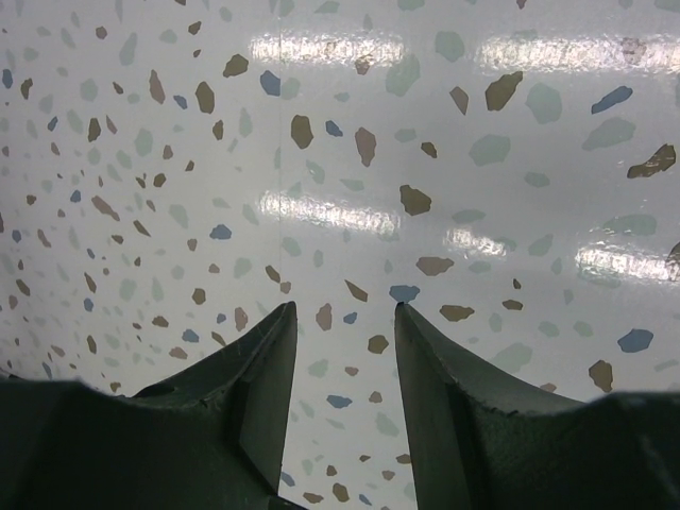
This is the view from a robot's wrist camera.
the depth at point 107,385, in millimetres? Estimated at 415 millimetres.
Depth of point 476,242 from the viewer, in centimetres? The depth is 22.4 centimetres.
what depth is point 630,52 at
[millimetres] Roughly 173 millimetres from the viewpoint.
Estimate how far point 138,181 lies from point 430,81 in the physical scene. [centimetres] 22.2 centimetres
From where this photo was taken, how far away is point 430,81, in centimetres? Approximately 20.7 centimetres.
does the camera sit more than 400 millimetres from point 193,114 no
